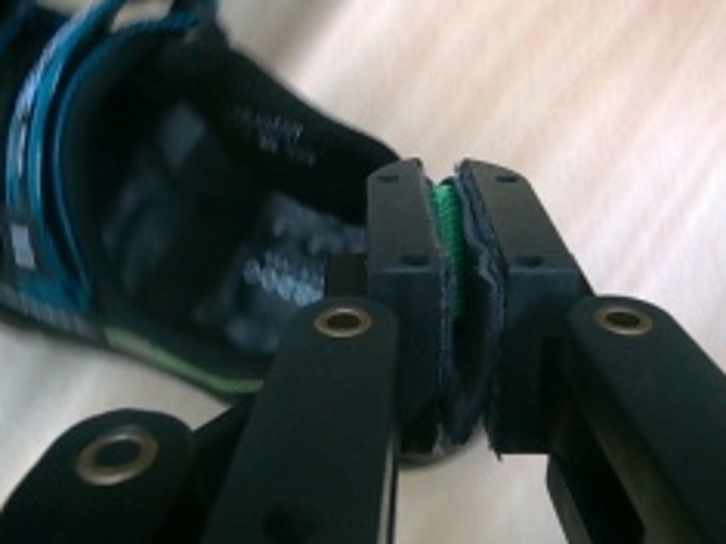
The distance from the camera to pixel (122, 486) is 6 cm.
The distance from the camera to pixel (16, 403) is 20 cm.
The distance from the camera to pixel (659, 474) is 6 cm.
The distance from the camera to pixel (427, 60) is 21 cm.
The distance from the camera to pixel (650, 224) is 20 cm.
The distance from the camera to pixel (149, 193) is 15 cm.
